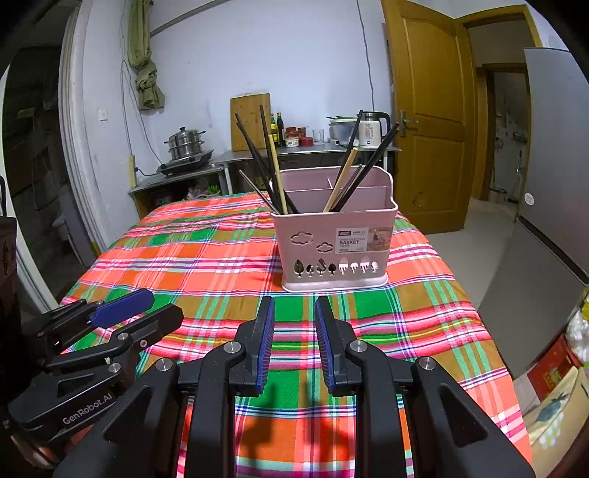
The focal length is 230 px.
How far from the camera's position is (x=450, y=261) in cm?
135.1

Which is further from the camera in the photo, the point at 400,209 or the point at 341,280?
the point at 400,209

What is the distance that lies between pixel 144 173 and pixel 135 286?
1.49 m

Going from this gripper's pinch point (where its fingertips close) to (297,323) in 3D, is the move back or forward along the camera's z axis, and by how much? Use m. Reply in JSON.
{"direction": "forward", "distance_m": 0.122}

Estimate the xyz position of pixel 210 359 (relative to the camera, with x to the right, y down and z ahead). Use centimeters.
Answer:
(-2.9, 4.0, 7.0)

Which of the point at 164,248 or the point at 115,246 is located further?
the point at 115,246

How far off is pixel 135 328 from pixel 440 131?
1833 mm

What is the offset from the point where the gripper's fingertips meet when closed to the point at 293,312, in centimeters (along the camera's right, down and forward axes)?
(0.0, 4.2, 13.5)

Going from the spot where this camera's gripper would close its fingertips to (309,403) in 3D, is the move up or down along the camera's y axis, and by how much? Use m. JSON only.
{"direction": "down", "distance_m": 0.100}

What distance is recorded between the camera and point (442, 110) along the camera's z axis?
1.13m

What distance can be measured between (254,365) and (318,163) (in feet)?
5.47

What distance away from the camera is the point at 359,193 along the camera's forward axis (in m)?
0.27

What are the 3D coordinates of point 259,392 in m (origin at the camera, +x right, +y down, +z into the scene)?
(-0.011, 0.049, 0.065)

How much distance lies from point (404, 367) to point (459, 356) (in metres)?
0.18

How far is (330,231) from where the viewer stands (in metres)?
0.25

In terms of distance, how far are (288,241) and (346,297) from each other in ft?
0.33

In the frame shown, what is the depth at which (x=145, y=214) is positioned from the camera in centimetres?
141.5

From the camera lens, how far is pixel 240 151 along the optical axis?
1.54 metres

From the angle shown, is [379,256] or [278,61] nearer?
[379,256]

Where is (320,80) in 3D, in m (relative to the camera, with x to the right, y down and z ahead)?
(0.210, -1.244, 1.354)

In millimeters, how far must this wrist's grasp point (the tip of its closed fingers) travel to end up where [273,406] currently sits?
111

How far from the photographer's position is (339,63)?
1.27m

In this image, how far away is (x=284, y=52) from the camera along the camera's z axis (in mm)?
1225

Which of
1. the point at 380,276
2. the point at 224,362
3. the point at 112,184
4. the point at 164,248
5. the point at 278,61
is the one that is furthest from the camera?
the point at 278,61

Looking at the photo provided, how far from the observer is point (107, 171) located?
1003mm

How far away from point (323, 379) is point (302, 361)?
0.100ft

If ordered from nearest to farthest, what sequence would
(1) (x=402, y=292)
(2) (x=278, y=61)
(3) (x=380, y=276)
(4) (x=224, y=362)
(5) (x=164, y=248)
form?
(4) (x=224, y=362) < (1) (x=402, y=292) < (3) (x=380, y=276) < (5) (x=164, y=248) < (2) (x=278, y=61)
